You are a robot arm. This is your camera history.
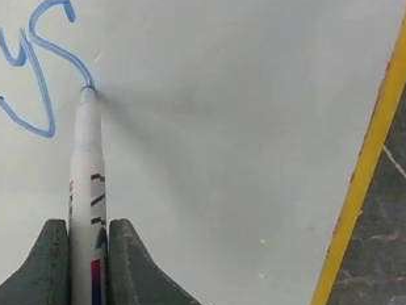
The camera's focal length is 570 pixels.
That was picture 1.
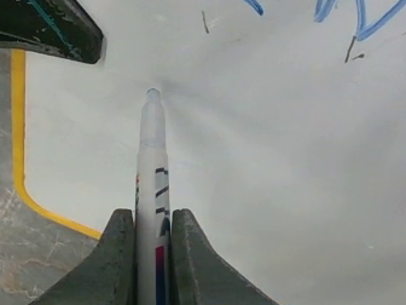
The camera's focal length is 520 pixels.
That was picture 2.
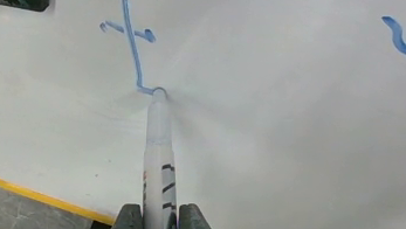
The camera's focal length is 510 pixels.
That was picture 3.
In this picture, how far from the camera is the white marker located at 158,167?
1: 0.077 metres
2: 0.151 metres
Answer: 2
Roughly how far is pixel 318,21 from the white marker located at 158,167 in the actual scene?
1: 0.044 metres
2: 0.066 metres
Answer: 2
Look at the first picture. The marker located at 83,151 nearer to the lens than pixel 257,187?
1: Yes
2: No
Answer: 1
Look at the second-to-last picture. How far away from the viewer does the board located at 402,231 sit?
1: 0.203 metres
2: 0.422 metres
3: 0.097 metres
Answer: 1
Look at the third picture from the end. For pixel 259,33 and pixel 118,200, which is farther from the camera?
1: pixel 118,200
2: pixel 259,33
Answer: 1
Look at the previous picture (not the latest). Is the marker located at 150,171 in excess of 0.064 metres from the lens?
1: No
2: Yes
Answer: 2
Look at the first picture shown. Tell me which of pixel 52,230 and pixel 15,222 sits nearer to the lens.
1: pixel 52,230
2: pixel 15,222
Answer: 1
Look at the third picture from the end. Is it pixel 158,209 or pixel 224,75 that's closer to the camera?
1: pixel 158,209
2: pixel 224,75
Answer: 2
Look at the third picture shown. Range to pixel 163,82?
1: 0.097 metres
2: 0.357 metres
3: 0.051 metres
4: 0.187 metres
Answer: 4
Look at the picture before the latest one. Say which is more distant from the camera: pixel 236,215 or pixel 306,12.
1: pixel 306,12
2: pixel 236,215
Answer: 2
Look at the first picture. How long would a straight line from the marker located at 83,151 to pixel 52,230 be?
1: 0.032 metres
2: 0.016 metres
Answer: 1
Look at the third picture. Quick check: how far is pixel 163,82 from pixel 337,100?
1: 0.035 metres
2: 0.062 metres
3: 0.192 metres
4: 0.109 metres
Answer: 2
